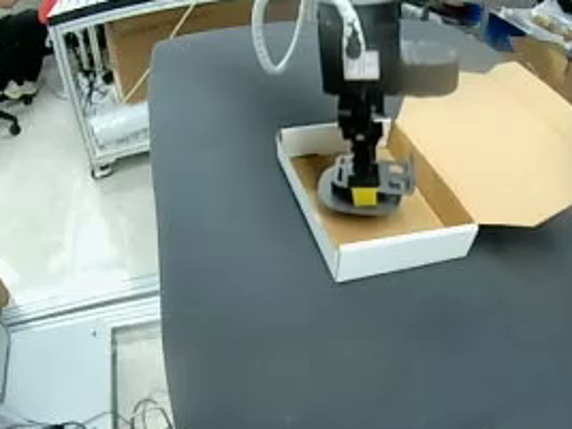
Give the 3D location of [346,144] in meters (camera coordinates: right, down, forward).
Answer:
(0.072, -0.086, 0.539)

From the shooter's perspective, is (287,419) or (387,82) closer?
(287,419)

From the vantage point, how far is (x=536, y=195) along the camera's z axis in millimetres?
382

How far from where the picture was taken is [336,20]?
1.068 ft

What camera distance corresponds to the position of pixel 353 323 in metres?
0.360

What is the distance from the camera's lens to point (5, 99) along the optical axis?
2219 mm

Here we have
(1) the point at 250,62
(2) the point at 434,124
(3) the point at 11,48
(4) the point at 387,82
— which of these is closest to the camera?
(4) the point at 387,82

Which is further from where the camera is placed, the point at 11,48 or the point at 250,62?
the point at 11,48

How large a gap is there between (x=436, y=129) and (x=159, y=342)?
972 mm

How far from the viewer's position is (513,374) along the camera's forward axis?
318 mm

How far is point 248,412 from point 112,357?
2.995ft

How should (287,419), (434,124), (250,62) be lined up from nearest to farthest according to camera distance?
(287,419) < (434,124) < (250,62)

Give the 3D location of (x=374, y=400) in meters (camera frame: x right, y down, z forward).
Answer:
(0.065, 0.136, 0.307)

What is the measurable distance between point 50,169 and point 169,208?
5.599 feet

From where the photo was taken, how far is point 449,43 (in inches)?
34.68

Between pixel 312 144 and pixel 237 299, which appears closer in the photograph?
pixel 237 299

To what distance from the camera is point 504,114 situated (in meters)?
0.461

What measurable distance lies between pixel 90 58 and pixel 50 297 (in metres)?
1.691

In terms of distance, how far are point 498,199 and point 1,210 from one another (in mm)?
1923

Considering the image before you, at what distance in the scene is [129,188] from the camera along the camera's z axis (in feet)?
5.640

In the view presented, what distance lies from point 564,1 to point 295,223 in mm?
3867

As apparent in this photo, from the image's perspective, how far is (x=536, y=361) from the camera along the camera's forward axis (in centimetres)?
32.6

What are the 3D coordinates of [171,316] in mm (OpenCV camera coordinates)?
(-97, 84, 365)
